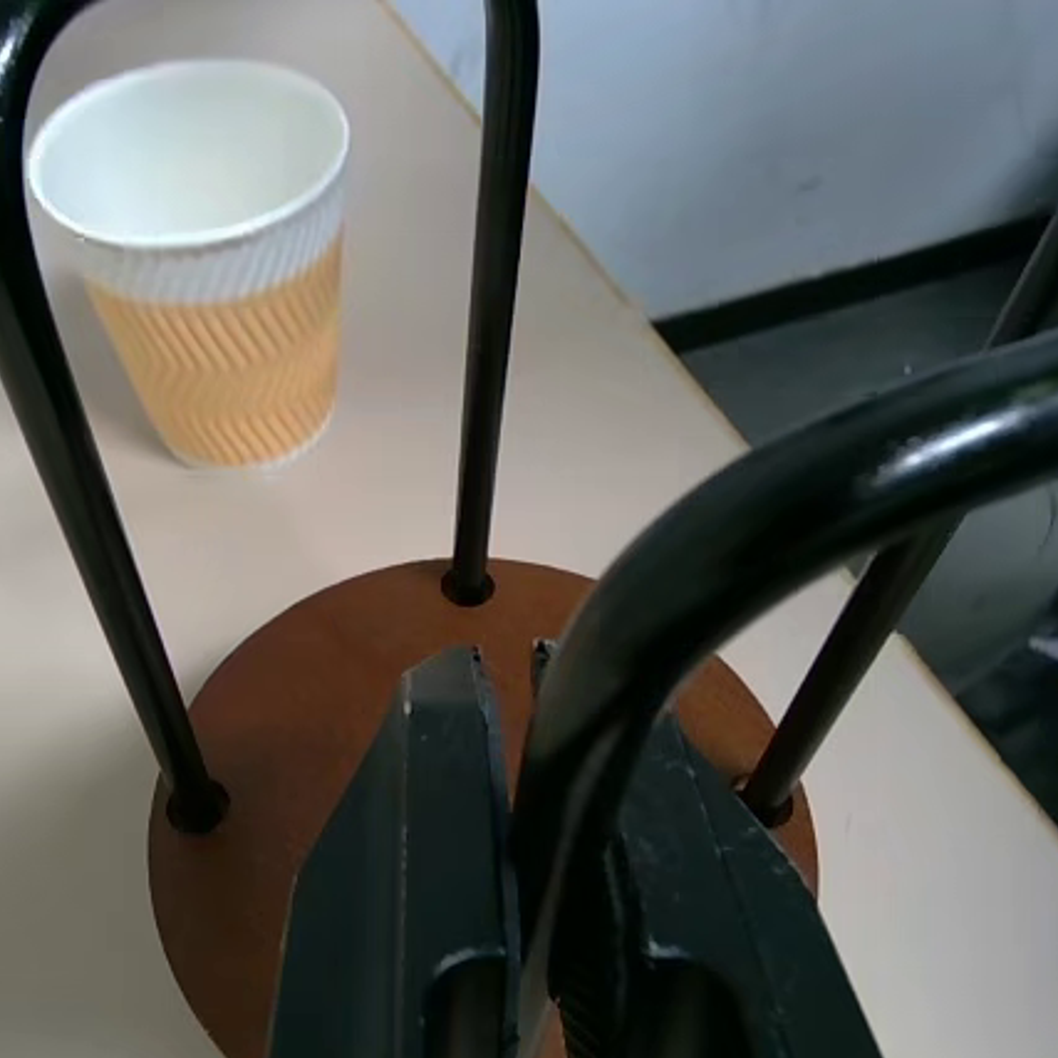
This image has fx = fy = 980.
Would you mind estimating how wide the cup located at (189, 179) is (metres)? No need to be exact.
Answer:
0.06m
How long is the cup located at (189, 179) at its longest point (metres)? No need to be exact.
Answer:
0.10m
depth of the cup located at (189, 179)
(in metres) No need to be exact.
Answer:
0.27m
